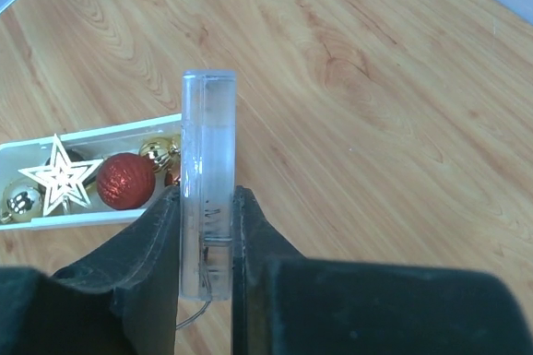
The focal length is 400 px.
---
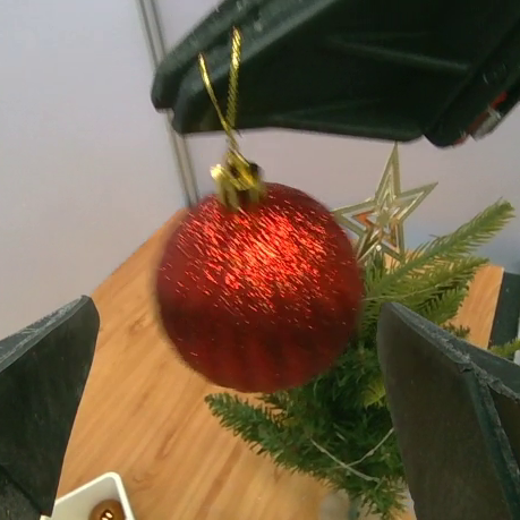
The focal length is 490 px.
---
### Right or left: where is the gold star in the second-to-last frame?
Left

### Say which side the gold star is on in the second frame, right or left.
Right

